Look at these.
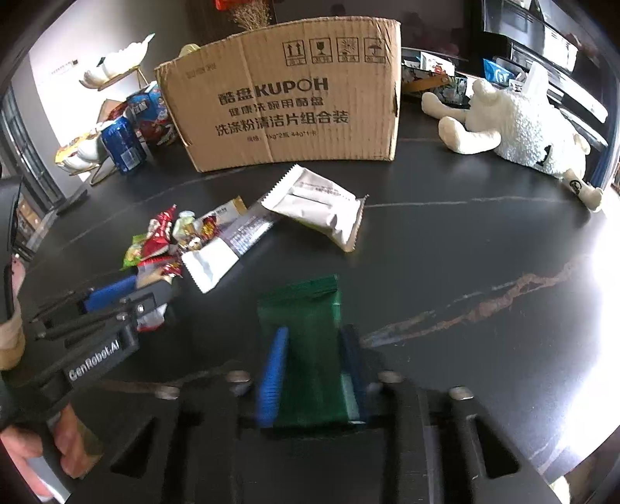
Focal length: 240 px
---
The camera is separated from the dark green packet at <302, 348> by 12 cm.
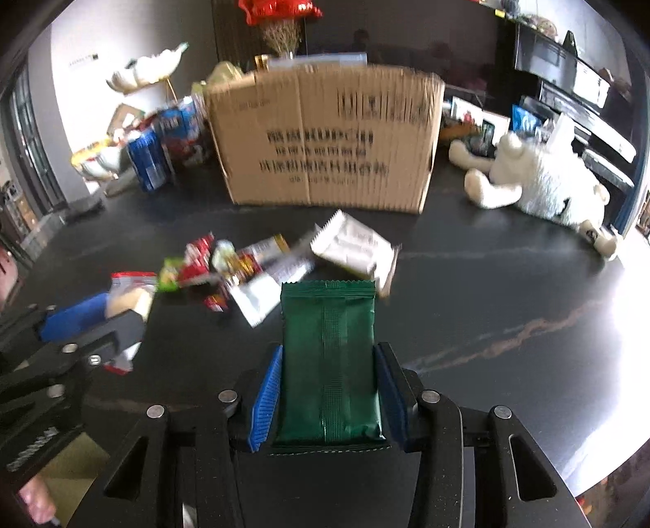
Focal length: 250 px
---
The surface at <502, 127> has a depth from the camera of 104 cm.
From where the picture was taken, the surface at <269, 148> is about 24 cm away.
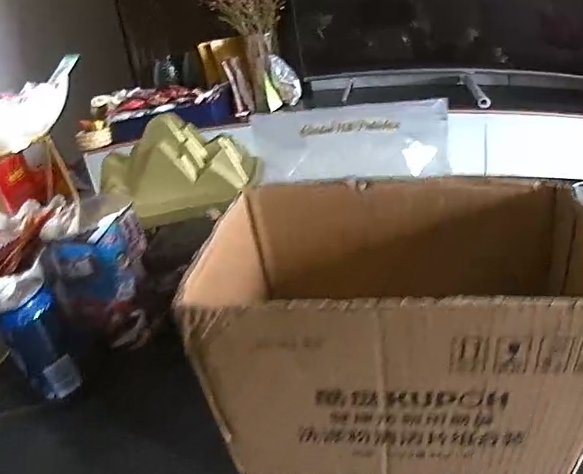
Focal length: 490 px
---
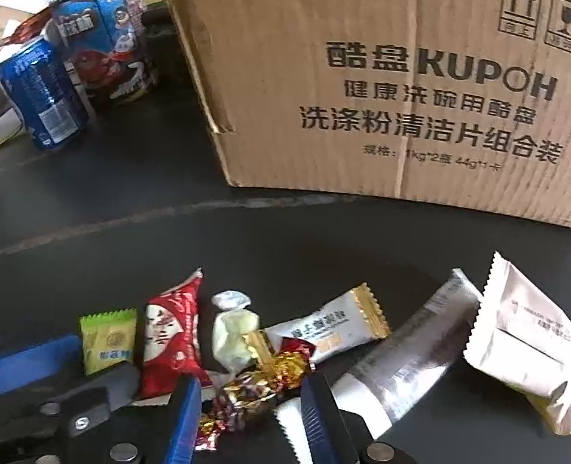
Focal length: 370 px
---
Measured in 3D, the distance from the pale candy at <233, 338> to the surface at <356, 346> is 5 cm.
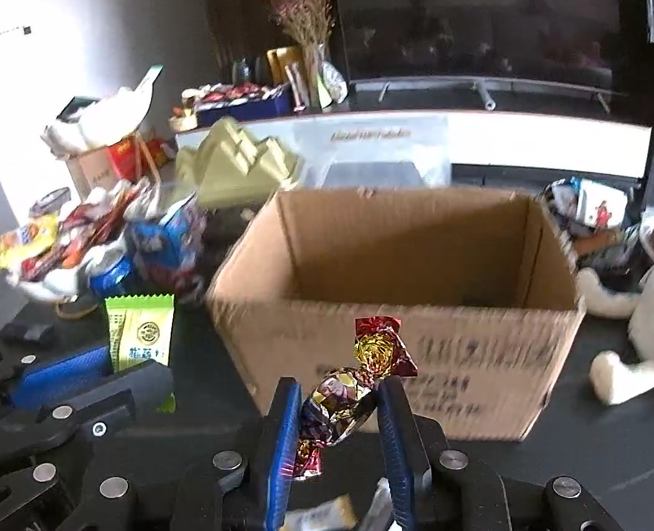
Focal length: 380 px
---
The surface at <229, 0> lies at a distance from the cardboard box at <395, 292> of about 174 cm.
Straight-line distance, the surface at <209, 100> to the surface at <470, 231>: 146 cm.
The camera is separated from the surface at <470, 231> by 32 cm.
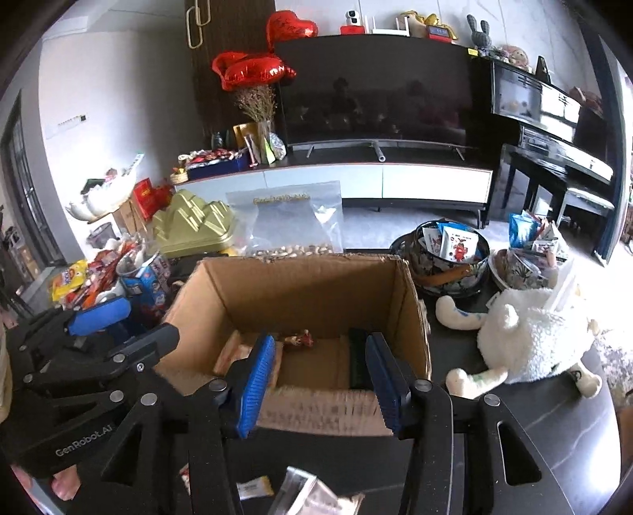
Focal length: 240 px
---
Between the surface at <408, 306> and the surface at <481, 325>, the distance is 20 cm.
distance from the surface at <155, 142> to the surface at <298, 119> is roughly 206 cm
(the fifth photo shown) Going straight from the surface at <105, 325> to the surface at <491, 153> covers 130 cm.
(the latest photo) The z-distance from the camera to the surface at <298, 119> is 128 cm.
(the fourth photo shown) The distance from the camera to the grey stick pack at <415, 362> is 13 cm.
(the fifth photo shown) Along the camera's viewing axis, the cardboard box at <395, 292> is 38 cm out.
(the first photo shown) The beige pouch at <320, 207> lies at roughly 16 cm from the camera.
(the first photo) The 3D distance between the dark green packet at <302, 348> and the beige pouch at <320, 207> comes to 9 cm.
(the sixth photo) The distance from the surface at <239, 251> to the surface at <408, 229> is 109 cm.
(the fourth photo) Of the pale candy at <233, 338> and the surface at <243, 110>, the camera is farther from the surface at <243, 110>.
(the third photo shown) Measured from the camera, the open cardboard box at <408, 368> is 23 cm away.
